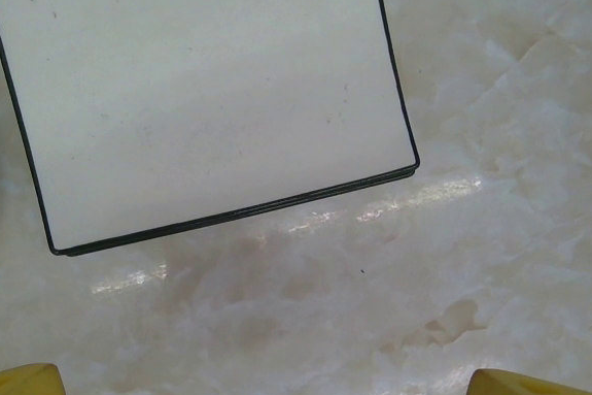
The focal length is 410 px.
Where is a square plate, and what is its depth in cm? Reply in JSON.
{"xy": [182, 109], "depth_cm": 22.6}
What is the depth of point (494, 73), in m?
0.270
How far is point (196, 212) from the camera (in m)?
0.231
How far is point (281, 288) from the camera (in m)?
0.270
